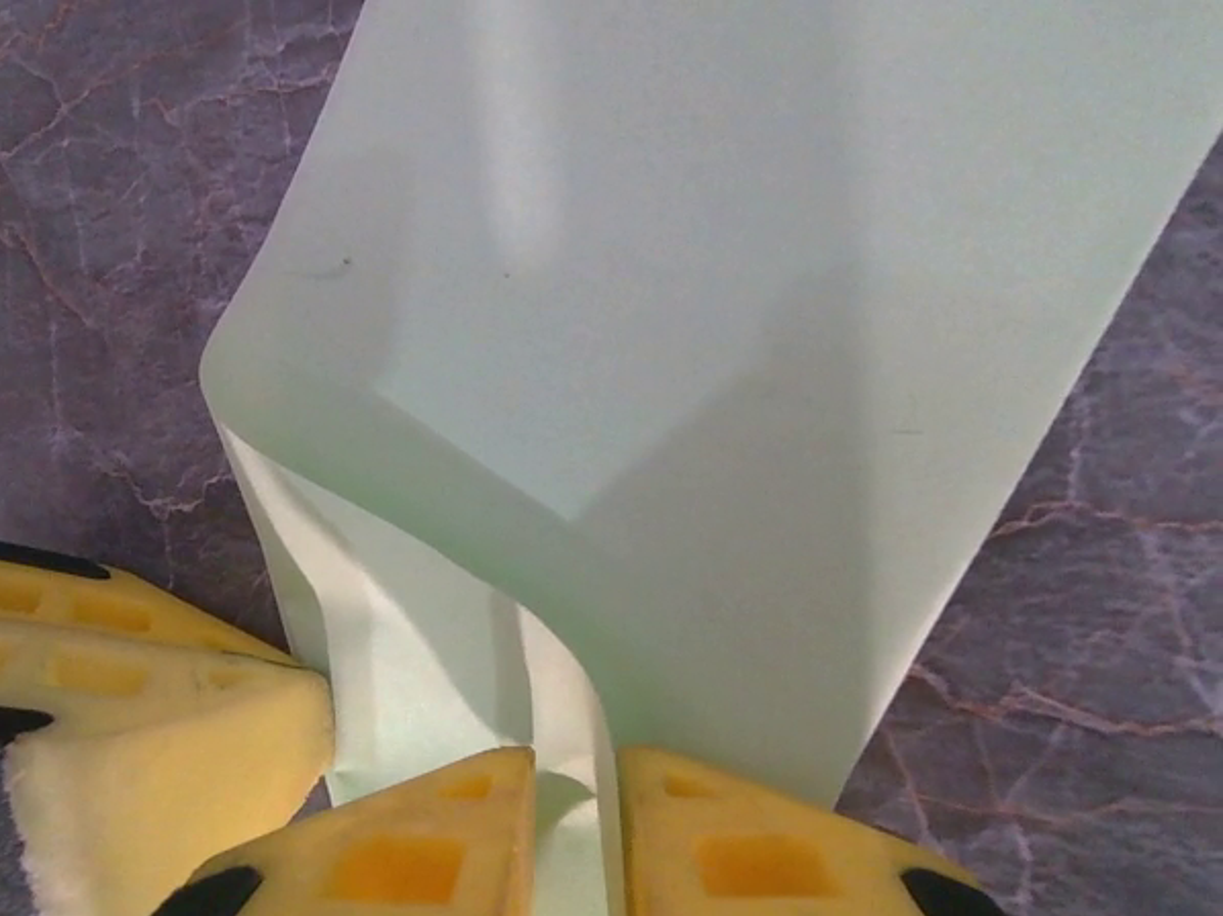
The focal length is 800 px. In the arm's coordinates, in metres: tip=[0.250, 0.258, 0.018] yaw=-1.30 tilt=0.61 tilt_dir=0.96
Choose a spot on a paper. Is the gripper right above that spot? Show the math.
Paper: at (774, 307)
Going straight down, the gripper lands at: (584, 780)
Offset right in the picture ≈ 0.021 m
Offset up in the picture ≈ 0.054 m
Picture right, in the arm's axes = (cos(yaw), sin(yaw)) = (cos(-1.30), sin(-1.30)) = (0.267, -0.964)
Picture up, in the arm's axes = (-sin(yaw), cos(yaw)) = (0.964, 0.267)
Move = offset right × picture right + offset up × picture up = 0.021 × (0.267, -0.964) + 0.054 × (0.964, 0.267) = (0.058, -0.006) m
Target = tip + move = (0.250, 0.258) + (0.058, -0.006) = (0.308, 0.252) m
Distance to move = √(0.058² + (-0.006)²) = 0.058 m
Lined up (within 0.02 m)? 0.058 ≥ 0.02, so no
